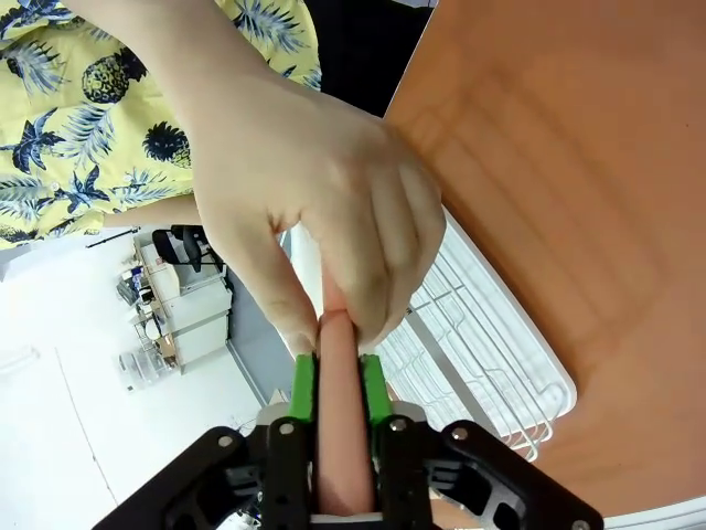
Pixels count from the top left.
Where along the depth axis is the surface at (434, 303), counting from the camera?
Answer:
It's about 47.1 cm away.
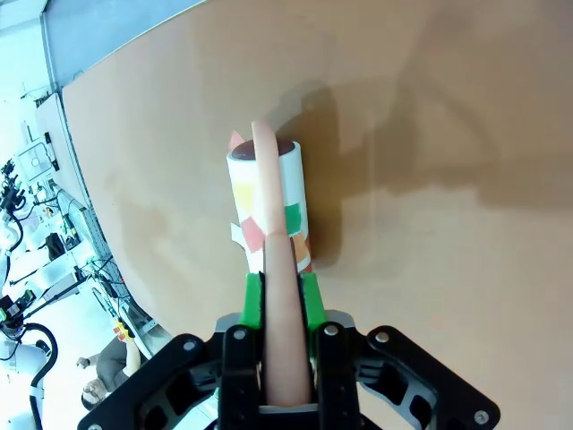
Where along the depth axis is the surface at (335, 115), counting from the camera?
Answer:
It's about 19.4 cm away.
